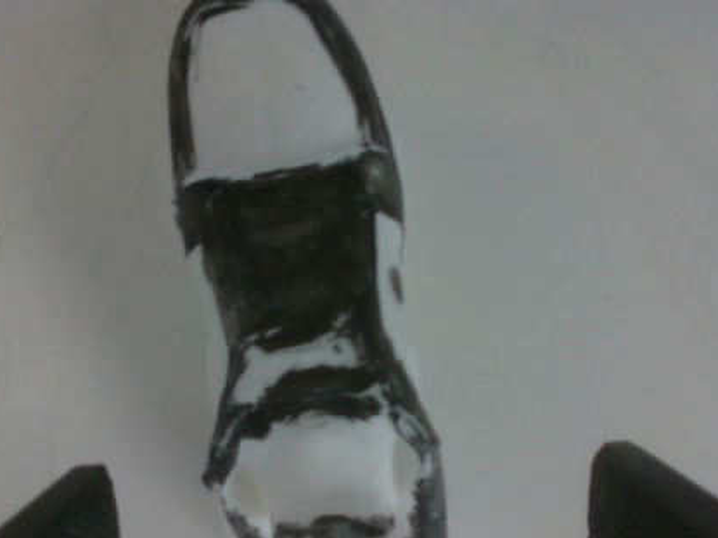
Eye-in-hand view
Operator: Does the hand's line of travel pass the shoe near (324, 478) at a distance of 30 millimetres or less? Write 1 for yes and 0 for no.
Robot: 1
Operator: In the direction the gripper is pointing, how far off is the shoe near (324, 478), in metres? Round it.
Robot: Approximately 0.02 metres.
